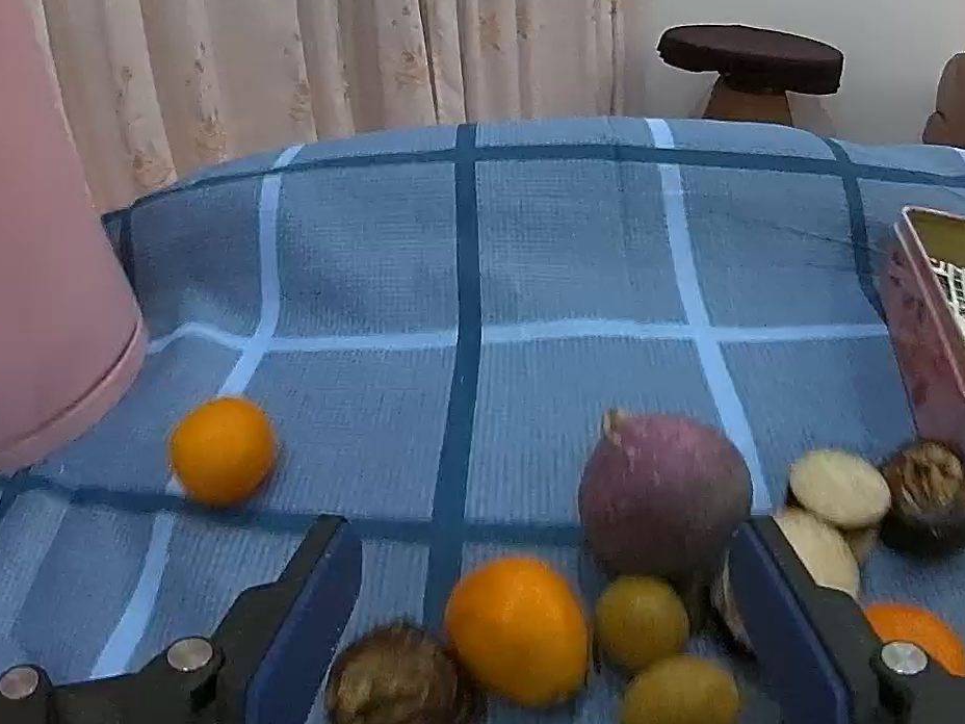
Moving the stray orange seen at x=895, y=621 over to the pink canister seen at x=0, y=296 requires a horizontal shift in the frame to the left.
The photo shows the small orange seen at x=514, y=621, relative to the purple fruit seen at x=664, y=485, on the left.
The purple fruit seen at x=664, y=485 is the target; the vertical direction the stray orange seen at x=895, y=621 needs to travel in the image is up.
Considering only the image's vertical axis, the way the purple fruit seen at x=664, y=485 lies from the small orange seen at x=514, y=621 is up.
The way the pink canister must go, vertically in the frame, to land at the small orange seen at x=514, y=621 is down.
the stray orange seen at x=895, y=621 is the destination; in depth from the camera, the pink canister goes closer
